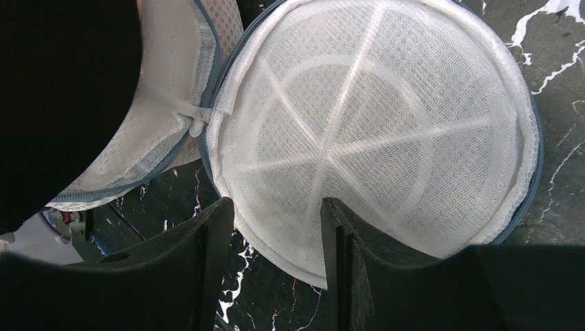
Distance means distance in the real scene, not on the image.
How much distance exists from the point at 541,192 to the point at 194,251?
0.438ft

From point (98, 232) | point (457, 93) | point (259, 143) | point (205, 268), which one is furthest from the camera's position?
point (98, 232)

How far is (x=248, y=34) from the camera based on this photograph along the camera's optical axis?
0.498ft

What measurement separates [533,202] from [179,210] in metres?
0.248

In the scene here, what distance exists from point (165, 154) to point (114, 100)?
43mm

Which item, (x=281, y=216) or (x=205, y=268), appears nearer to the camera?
(x=205, y=268)

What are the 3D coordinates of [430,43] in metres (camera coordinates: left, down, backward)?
(-0.059, -0.053, -0.126)

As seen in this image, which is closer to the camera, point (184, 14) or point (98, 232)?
point (184, 14)

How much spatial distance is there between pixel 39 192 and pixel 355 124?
12.9cm

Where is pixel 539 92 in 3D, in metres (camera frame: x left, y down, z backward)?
(-0.096, -0.030, -0.115)

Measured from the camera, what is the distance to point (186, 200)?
0.844 feet

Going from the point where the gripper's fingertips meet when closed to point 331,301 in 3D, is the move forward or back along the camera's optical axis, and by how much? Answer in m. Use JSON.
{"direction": "back", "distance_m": 0.025}

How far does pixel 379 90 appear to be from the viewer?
136 mm

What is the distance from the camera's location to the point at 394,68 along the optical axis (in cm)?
13.2

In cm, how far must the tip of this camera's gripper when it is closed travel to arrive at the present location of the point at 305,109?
4.9

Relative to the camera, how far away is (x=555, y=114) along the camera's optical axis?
0.113 m

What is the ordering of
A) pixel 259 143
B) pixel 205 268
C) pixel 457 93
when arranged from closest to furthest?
pixel 205 268, pixel 457 93, pixel 259 143

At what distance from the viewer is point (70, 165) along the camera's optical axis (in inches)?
4.41

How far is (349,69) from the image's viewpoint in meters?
0.140

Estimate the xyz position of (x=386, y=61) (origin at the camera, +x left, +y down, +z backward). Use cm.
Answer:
(-4.2, -4.8, -13.3)

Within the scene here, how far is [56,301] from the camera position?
3.9 centimetres

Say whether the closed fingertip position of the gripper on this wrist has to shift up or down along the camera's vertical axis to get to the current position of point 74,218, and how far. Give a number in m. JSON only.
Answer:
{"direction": "down", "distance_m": 0.053}

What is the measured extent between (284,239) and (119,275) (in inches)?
5.20

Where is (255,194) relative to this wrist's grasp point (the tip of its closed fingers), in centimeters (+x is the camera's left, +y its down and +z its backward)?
(1.4, -0.2, -2.8)

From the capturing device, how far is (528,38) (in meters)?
0.114

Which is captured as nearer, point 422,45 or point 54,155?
point 54,155
